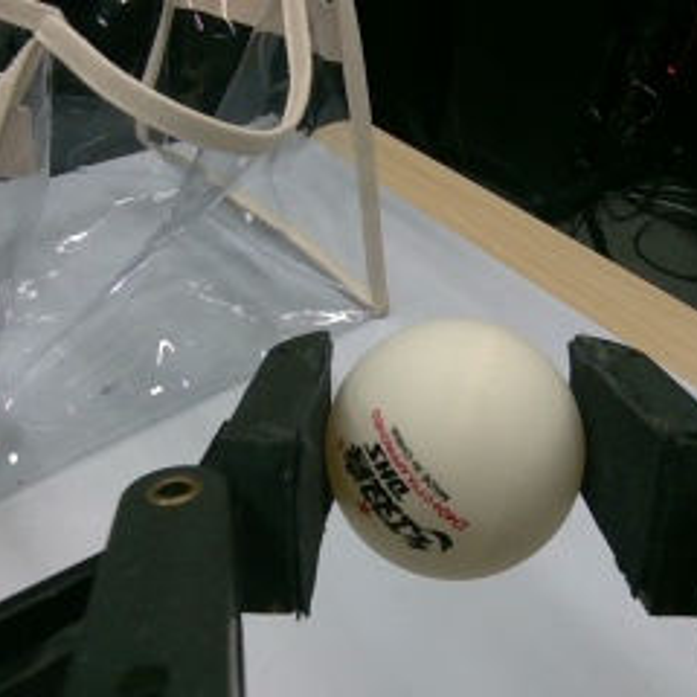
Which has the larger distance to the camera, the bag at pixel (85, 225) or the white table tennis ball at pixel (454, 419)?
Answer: bag
